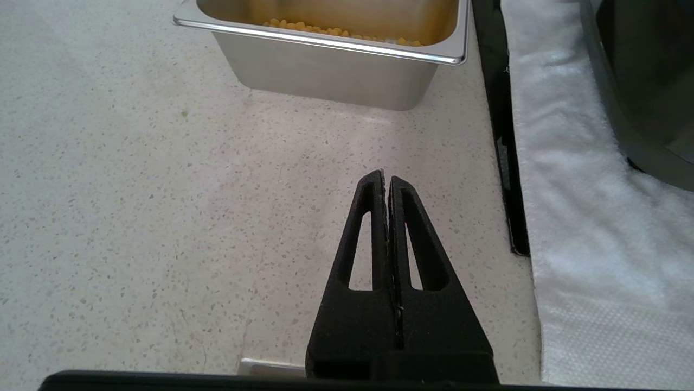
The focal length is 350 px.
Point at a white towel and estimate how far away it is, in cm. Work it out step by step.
Pixel: (586, 217)
Edge pixels: (524, 203), (672, 186)
Size in pixels = √((672 − 524)² + (203 − 186)²) = 149 px
True size ≈ 12.3 cm
Distance = focal length × true size / size in pixels = 350 × 12.3 / 149 = 28.9 cm
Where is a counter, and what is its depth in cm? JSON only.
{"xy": [135, 217], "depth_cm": 28.4}
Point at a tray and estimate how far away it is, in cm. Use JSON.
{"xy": [336, 71], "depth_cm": 28.5}
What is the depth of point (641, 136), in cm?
27.2
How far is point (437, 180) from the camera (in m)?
0.298
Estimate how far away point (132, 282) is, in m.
0.262
